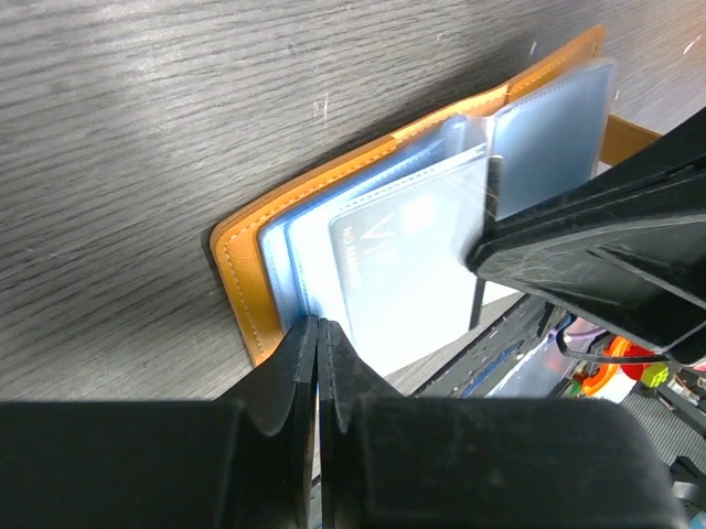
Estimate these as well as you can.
more remote of the point at column 577, row 260 and the point at column 116, row 190	point at column 577, row 260
farther of the point at column 463, row 391 and the point at column 91, row 342	point at column 463, row 391
est. distance the point at column 87, row 65 to the point at column 116, row 190 (centimeters)	2.3
the point at column 339, row 279-the point at column 87, row 65 closer to camera	point at column 87, row 65
sensor-to-point at column 91, row 77 distance (centimeters)	7.5
Distance (the point at column 463, row 391, the point at column 91, row 342) (centimeters)	31.7
d(the point at column 577, row 260, the point at column 339, row 279) (centimeters)	8.0
